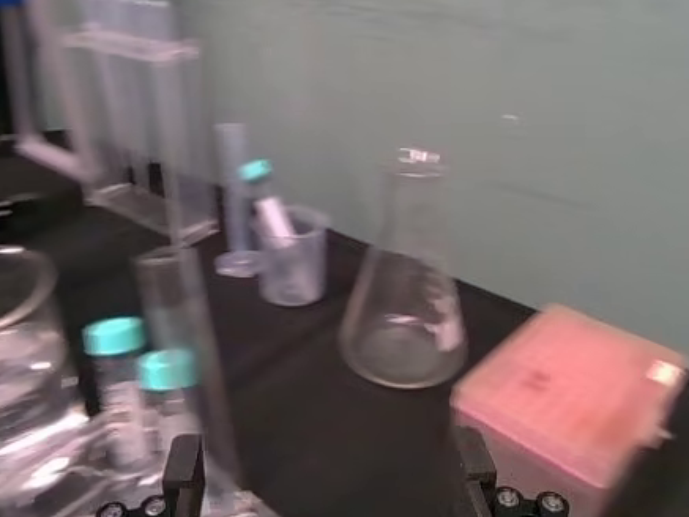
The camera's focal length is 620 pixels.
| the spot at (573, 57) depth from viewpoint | 66.9 cm |
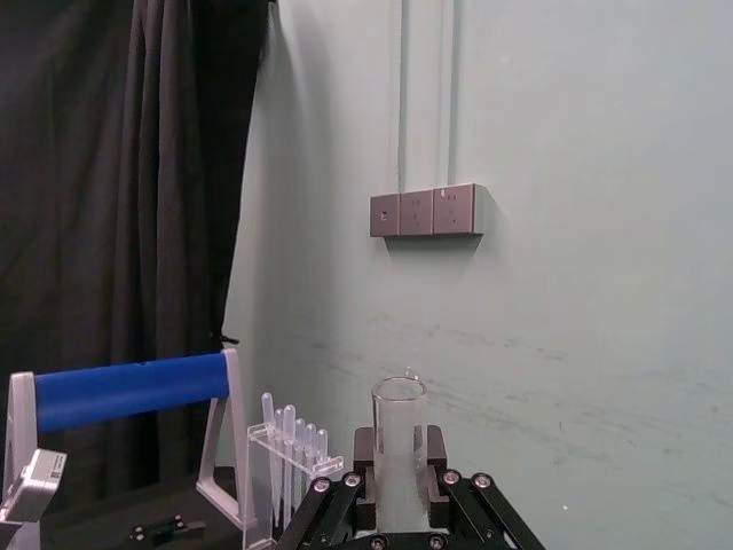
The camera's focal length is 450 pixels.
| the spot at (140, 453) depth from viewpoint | 107.9 cm |
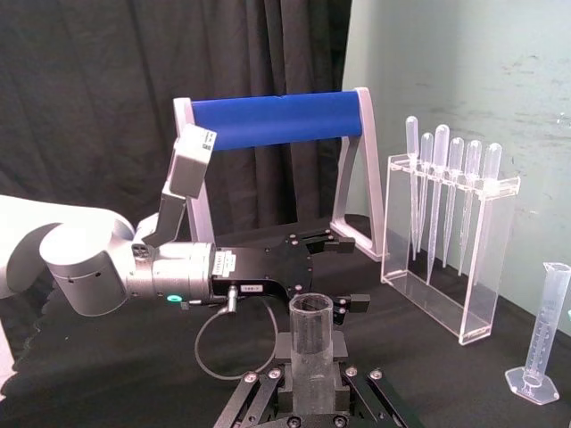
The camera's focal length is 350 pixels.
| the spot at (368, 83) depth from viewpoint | 119.3 cm |
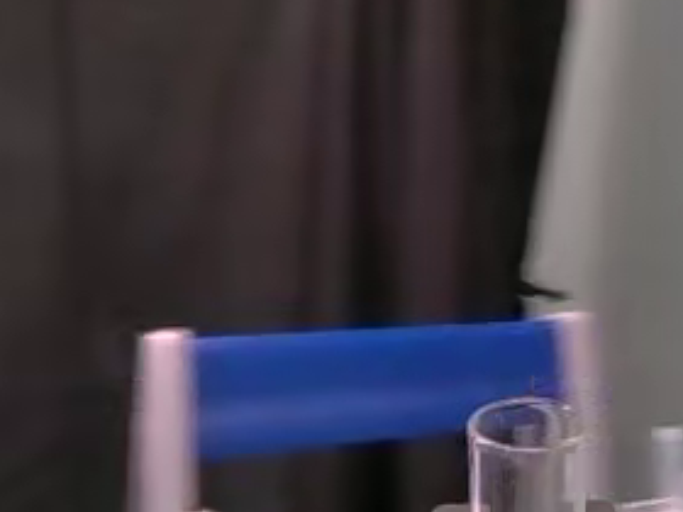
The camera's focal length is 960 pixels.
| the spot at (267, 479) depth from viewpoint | 103.1 cm |
